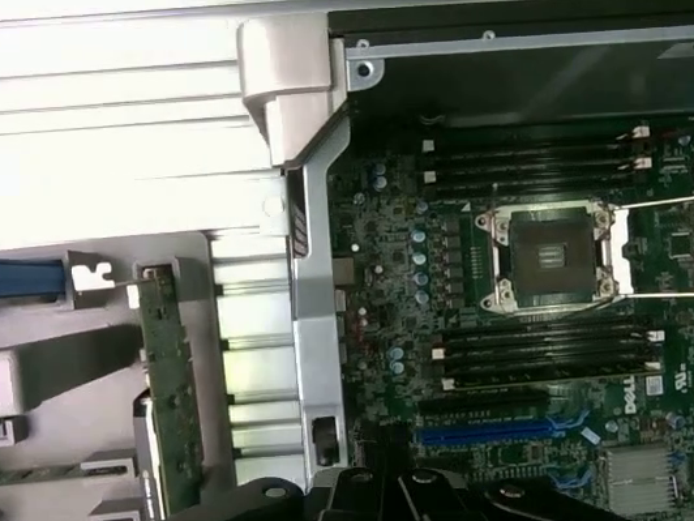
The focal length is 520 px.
[request] How far is the gpu at (170,385) from where the picture was taken? Tell me briefly.
[reply] 30.8 cm, roughly.
[request] From where the camera stands, is the case wall at (315,293) or the CPU socket at (551,260) closer? Answer in a sentence.
[reply] That would be the case wall.
[request] Tell me how far into the scene the point at (197,1) sits, measured from the camera. Answer in a sentence.
[reply] The depth is 37.3 cm.
[request] I'm checking: the point at (603,161) further than 20 cm from the camera? Return a boolean.
[reply] True
[request] Between the point at (282,456) and the point at (252,60), which is at greater depth? Answer in a sentence.
[reply] The point at (282,456) is the more distant one.
[request] Looking at this photo, what's the depth of the point at (20,445)? Tell me briefly.
[reply] Somewhere near 36.1 cm.
